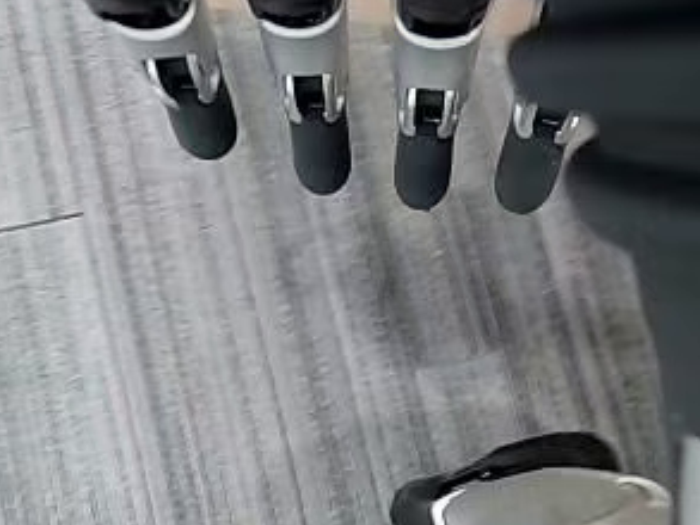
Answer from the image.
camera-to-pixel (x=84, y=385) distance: 60.2 cm.
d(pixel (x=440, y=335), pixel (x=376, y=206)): 12.5 cm.
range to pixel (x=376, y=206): 65.5 cm.
